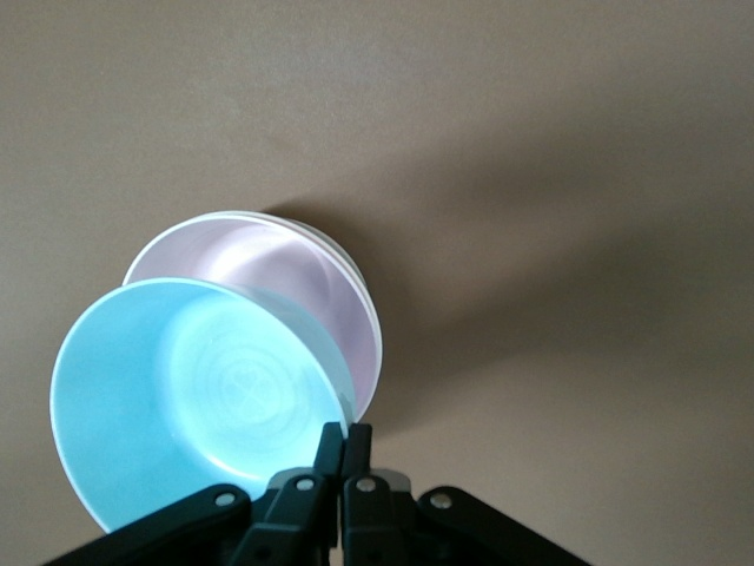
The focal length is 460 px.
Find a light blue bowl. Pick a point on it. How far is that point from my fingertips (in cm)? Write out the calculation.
Where the fingertips would meet: at (349, 450), depth: about 16.4 cm
Light blue bowl: at (192, 386), depth: about 19.6 cm
Forward = object depth - fingertip depth = 19.6 - 16.4 = 3.2 cm
Right of the fingertips: about -7.0 cm
Down from the fingertips: about -1.6 cm
Distance = sqrt(forward^2 + right^2 + down^2) = sqrt(3.2^2 + (-7.0)^2 + (-1.6)^2) = 7.9 cm
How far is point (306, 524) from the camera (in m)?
0.098
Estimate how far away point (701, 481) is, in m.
0.251
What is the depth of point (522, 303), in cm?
23.1
